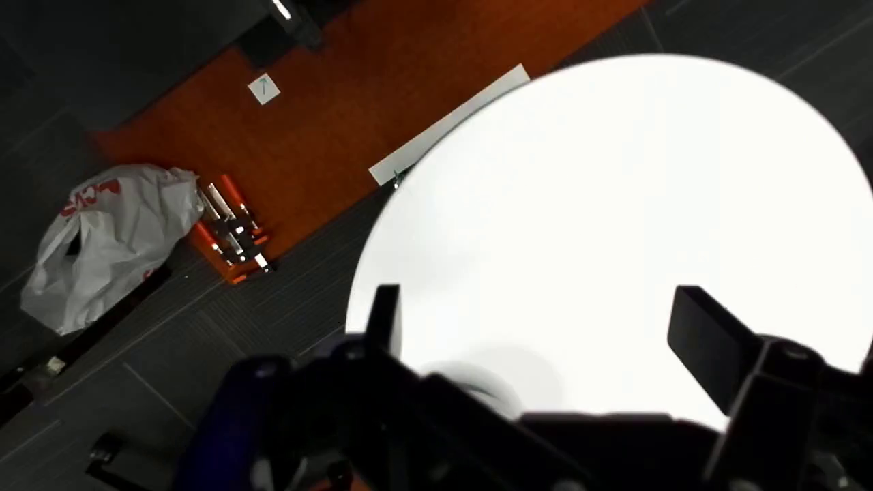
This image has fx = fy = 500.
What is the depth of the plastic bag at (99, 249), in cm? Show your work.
Real span ≈ 38.4 cm
Edge pixels: (41, 323), (163, 169)
Apparent span = √((163 - 41)² + (323 - 169)²) = 196 px
Depth = focal length × real span / apparent span = 500 × 38.4 / 196 = 98.0 cm
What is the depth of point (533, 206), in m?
0.498
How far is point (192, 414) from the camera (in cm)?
133.9
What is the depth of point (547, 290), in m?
0.528
